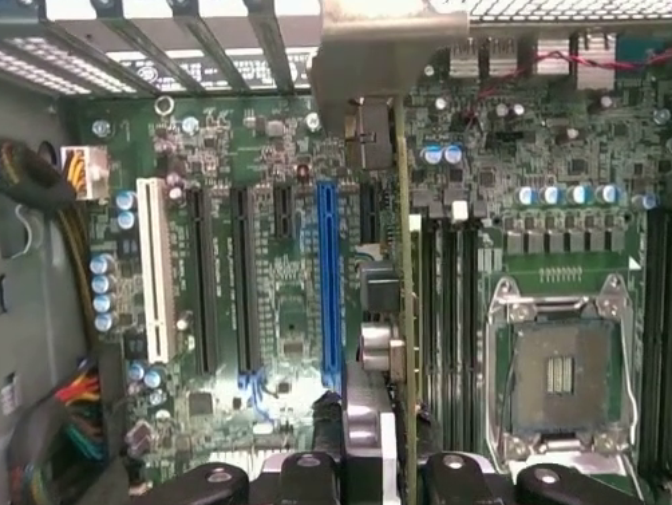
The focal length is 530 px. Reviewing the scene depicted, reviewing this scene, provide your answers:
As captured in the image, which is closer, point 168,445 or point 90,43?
point 90,43

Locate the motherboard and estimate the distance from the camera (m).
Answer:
[264, 331], 0.259 m

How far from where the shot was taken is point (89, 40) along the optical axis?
16.2 cm

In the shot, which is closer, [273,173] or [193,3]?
[193,3]

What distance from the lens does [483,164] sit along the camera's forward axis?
0.836 feet

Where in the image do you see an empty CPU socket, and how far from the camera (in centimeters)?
(557, 369), 26.5 centimeters

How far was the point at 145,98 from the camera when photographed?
24.8 centimetres

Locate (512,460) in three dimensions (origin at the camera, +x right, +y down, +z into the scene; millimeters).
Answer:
(89, 105, 264)

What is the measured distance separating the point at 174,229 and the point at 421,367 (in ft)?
0.452

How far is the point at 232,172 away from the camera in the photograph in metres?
0.252

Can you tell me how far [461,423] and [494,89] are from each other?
0.166 metres

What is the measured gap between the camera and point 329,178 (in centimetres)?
25.4

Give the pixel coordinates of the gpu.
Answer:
(376,318)

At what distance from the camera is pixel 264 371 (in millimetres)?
261

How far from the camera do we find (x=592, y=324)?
261mm

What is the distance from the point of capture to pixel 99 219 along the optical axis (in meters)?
0.253

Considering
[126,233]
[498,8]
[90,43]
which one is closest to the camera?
[90,43]

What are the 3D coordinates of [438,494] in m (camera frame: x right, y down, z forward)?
(0.018, 0.042, 0.091)

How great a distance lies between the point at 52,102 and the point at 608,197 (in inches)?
10.32

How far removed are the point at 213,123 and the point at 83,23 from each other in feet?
0.339
